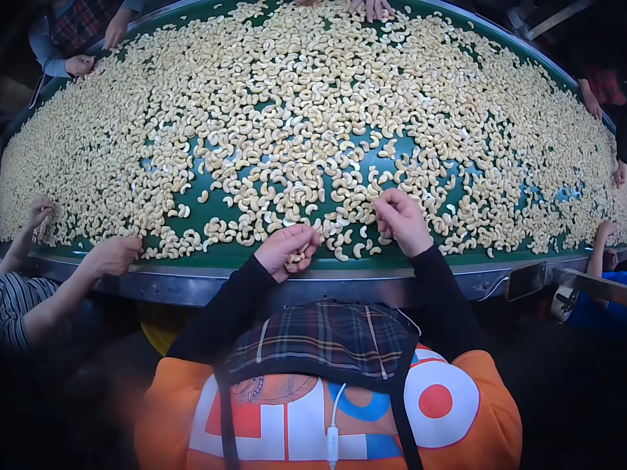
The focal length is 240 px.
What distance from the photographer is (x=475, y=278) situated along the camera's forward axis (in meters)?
0.41

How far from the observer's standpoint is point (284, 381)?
175mm

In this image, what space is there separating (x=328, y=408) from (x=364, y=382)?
0.141 feet

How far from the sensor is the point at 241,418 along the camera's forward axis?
0.14 meters

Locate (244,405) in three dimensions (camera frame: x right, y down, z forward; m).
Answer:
(-0.057, 0.135, 0.152)

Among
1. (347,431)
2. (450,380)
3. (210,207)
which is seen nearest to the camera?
(347,431)

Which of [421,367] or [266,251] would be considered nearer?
[421,367]

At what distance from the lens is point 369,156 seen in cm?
41.0

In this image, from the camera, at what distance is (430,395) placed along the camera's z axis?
161 mm

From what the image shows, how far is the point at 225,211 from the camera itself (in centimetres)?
41.1

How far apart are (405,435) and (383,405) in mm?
40

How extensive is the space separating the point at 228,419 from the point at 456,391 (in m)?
0.20

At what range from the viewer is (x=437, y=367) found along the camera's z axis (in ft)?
0.60

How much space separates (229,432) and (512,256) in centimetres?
61.3

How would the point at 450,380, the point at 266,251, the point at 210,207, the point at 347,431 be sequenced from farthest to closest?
the point at 210,207 > the point at 266,251 > the point at 450,380 > the point at 347,431

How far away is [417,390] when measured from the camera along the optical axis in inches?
6.61

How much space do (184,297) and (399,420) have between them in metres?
0.41

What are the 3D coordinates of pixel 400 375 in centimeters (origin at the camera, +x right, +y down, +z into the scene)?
(7.8, 12.8, 18.4)

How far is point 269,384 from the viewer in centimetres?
17.1

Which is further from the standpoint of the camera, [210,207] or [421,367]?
[210,207]

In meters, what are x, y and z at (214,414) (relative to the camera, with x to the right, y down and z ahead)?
(-0.084, 0.147, 0.146)

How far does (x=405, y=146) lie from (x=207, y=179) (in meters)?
0.37
